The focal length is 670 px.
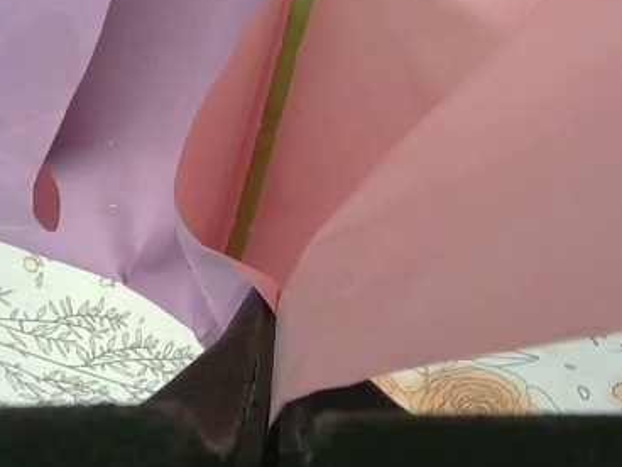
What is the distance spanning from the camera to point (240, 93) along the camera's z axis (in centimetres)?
18.3

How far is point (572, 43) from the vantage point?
16.6cm

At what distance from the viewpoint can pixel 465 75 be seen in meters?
0.174

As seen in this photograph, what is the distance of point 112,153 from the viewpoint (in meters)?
0.208

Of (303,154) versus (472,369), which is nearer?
(303,154)

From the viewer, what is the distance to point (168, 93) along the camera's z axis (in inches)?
7.65

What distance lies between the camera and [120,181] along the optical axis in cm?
21.2

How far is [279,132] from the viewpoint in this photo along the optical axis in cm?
19.0

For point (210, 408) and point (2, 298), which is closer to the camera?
point (210, 408)

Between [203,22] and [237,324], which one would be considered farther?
[203,22]

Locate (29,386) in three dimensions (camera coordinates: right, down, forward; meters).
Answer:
(-0.115, 0.062, 0.267)

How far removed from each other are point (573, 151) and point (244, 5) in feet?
0.303

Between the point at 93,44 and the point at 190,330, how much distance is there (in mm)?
115

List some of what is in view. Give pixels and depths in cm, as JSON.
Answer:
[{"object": "green stem", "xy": [291, 66], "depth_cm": 18.0}, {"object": "pink reverse", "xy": [553, 66], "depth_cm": 16.7}]

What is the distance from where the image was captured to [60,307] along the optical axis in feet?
0.796

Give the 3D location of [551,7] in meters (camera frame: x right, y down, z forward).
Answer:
(0.059, -0.056, 0.164)

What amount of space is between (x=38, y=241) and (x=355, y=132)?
0.119 metres
